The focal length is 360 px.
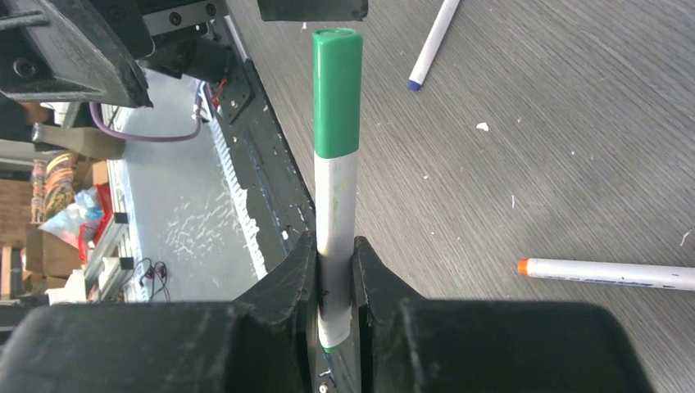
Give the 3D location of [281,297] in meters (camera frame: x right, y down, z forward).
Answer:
(-0.014, 0.022, 0.081)

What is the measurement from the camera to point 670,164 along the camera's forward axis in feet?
0.682

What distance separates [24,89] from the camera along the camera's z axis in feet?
0.436

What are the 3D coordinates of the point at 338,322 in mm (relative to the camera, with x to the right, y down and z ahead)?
(-2, 41, 119)

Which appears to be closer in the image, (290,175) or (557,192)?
(557,192)

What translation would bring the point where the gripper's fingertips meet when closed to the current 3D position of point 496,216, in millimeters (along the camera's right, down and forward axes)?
(120, -6, 122)

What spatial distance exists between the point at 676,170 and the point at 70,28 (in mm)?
304

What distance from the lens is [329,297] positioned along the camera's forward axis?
116 millimetres

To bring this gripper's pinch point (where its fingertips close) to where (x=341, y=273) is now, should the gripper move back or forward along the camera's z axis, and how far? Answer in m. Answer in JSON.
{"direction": "back", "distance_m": 0.034}

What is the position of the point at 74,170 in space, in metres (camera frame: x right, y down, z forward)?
(-2.429, -0.273, 3.165)

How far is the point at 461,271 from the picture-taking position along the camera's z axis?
28.6 centimetres

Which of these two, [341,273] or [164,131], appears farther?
[164,131]

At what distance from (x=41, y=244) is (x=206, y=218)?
10.900 feet

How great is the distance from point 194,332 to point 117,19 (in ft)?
0.565

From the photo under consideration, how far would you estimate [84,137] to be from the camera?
2.574 ft

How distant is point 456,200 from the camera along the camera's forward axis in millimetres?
294

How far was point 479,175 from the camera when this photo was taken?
28.2cm

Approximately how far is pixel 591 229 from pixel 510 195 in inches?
2.22

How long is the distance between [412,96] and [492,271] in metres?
0.171

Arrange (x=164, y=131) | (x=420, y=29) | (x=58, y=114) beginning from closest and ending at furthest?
(x=420, y=29) < (x=164, y=131) < (x=58, y=114)

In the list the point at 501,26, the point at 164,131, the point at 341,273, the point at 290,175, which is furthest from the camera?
the point at 164,131

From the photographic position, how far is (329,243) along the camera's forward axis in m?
0.110

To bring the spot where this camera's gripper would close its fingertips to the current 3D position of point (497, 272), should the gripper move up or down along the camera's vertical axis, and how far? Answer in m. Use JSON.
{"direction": "down", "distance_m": 0.036}

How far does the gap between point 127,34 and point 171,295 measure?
0.557 metres

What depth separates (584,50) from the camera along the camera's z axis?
24.1cm

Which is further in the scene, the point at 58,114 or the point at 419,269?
the point at 58,114

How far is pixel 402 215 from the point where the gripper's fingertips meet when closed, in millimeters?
187
